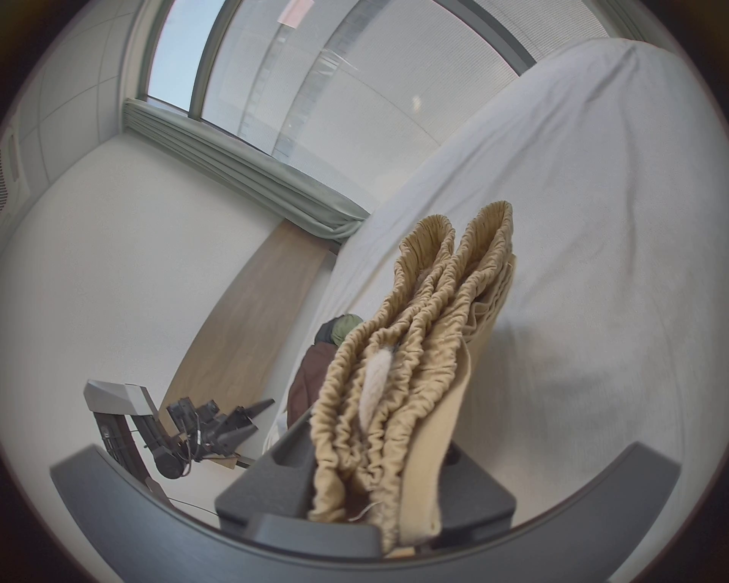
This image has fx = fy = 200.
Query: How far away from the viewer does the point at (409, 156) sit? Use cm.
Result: 101.6 cm
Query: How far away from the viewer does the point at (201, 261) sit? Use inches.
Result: 35.7 in
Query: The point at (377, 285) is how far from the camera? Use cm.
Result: 58.3 cm
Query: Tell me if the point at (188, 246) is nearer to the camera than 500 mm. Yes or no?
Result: no
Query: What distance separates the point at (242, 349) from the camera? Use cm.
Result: 81.8 cm
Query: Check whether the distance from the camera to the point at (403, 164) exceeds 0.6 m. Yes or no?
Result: yes
